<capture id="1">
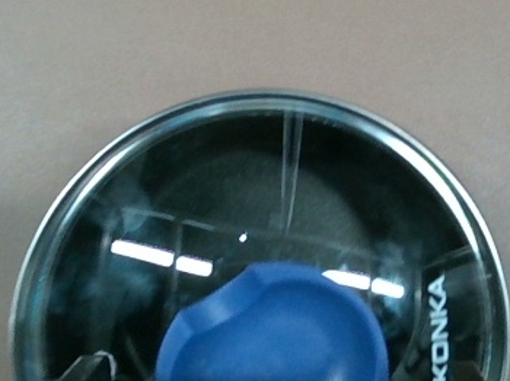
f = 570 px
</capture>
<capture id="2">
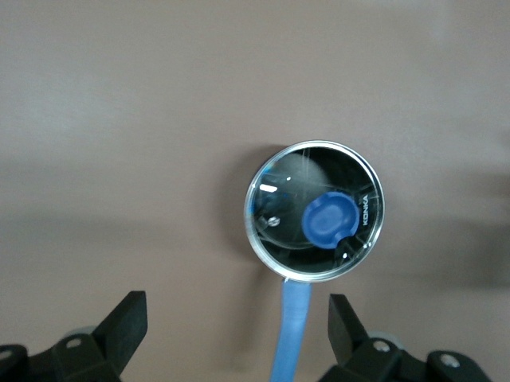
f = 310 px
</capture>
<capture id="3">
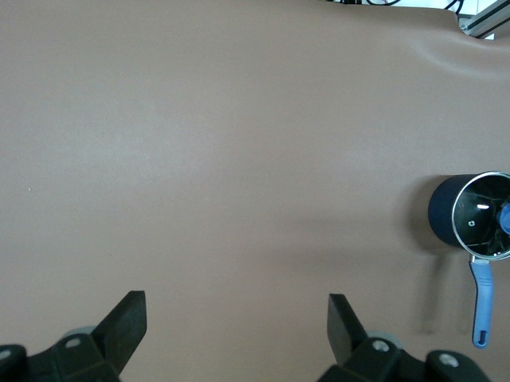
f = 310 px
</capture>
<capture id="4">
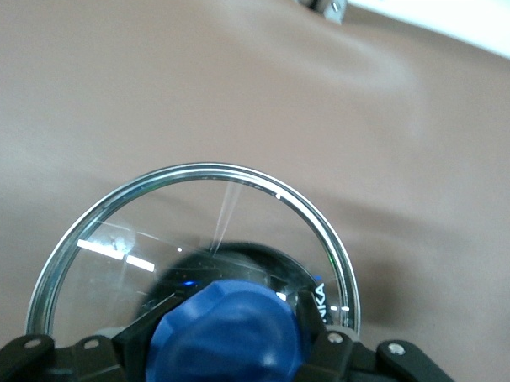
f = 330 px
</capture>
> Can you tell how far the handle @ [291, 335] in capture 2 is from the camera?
around 15.0 inches
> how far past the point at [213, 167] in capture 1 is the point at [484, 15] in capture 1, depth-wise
around 2.5 inches
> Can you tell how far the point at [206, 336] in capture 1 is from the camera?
around 5.8 inches
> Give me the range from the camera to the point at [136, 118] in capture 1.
around 11.2 inches
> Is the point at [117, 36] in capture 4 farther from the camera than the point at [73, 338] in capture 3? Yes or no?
yes
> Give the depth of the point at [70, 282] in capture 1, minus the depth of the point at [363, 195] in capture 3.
-18.0 inches
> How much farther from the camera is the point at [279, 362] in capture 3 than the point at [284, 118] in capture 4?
11.3 inches
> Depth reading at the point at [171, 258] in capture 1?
around 8.5 inches
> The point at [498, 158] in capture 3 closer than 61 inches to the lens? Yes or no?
yes
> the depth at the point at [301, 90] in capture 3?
around 25.3 inches
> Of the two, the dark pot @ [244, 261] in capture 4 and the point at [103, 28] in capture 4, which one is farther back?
the point at [103, 28] in capture 4
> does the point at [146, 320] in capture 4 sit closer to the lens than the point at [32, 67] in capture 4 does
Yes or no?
yes
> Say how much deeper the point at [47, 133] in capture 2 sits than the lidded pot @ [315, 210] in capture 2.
around 2.9 inches
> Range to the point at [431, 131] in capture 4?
around 15.9 inches
